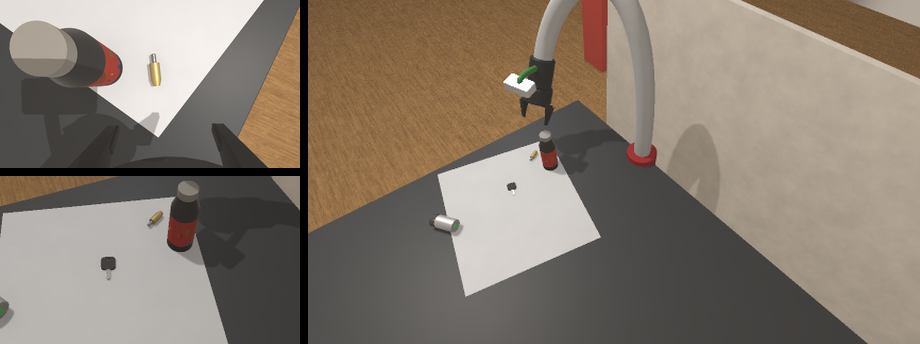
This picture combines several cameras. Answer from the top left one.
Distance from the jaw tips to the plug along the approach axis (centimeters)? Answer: The plug: 10.1 cm.
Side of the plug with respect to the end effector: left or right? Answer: The answer is left.
